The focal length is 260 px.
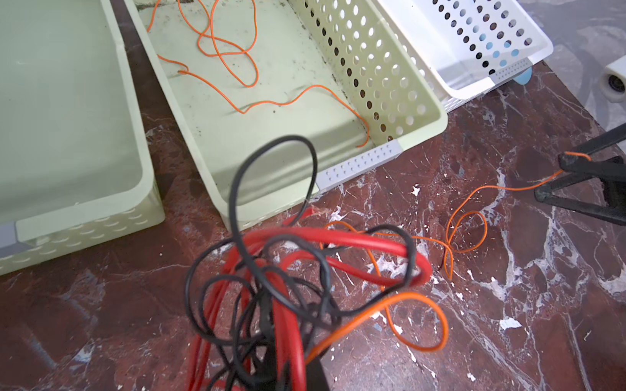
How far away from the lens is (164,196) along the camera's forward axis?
0.218 meters

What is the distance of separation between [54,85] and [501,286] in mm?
484

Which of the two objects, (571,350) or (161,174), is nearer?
(161,174)

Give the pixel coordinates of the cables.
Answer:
[324,236]

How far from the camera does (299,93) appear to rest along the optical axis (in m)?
0.299

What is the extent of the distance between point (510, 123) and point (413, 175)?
0.207m

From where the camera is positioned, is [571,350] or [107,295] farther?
[571,350]

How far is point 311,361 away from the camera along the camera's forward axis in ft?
0.250

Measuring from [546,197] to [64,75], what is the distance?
516 millimetres

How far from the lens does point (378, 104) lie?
0.288 m

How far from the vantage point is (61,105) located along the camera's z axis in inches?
8.39

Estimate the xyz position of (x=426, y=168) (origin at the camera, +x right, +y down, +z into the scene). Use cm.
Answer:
(13.6, -3.0, 32.3)

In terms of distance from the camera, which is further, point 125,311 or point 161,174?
point 161,174

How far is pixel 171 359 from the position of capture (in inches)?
7.16

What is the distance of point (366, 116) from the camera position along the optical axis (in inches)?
12.03

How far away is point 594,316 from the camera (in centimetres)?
32.2

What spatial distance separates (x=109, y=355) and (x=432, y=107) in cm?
31.6

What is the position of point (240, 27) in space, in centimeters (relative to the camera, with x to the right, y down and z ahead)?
(-8.8, -18.8, 30.7)
